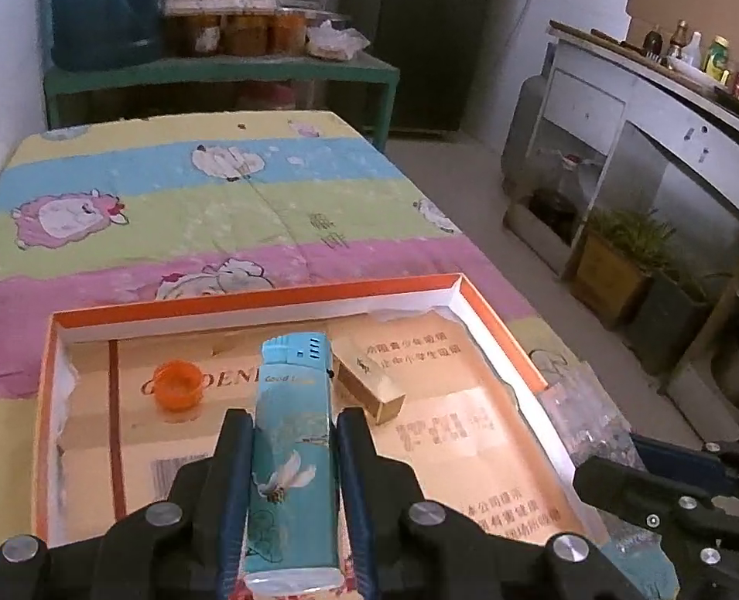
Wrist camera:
The camera's distance to the surface at (524, 129) comes out to 166.5 centimetres.
From the viewpoint of this photo, the lighter at (292, 456) is 11.5 centimetres away.
Comparing how far the surface at (499, 151) and the surface at (357, 421) are from the camera, the farther is the surface at (499, 151).
The distance between the lens and the surface at (474, 253) is 46.6 centimetres.
